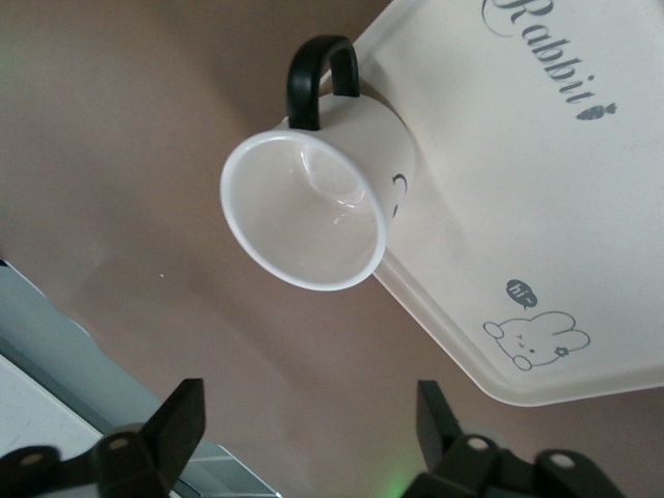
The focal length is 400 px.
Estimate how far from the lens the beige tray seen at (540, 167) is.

23.3 cm

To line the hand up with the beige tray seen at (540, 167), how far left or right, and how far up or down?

right: 13.0 cm; up: 10.6 cm

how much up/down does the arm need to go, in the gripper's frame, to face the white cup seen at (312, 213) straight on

up: 8.0 cm

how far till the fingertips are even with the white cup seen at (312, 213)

11.4 cm

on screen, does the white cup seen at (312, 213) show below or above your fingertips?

above

